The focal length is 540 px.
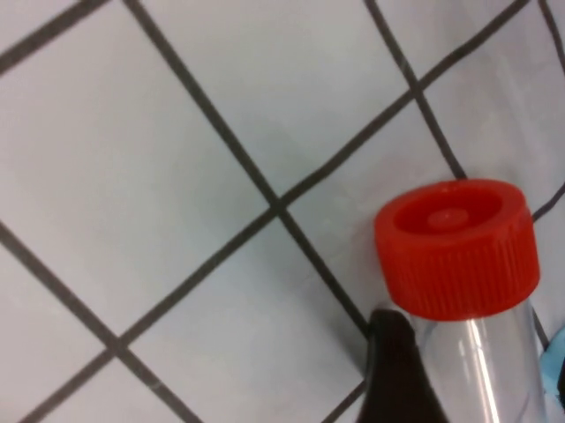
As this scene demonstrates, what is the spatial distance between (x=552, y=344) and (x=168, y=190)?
0.120 metres

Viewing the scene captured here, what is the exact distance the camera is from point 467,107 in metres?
0.134

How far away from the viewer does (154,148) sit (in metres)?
0.102

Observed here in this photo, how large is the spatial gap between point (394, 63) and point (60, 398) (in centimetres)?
9.9

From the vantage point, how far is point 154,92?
0.101 m

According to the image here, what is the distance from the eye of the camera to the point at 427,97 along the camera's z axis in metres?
0.128

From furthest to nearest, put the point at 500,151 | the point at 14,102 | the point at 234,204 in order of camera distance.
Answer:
the point at 500,151 > the point at 234,204 > the point at 14,102

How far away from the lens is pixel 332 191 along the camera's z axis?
12.1 centimetres

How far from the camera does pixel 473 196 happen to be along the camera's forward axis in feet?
0.385

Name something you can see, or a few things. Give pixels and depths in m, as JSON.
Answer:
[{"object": "red cap", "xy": [456, 248], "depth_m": 0.102}]

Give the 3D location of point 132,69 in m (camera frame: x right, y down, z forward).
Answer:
(-0.028, -0.027, 0.098)

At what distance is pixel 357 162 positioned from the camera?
123 mm

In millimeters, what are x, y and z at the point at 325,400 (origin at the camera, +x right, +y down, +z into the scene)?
(10, 44, 130)

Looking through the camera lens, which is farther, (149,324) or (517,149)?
(517,149)

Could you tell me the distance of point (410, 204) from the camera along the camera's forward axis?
0.123 m

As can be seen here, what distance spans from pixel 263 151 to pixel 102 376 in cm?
5.5

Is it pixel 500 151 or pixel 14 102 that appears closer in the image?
pixel 14 102

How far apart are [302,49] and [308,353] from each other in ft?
0.224
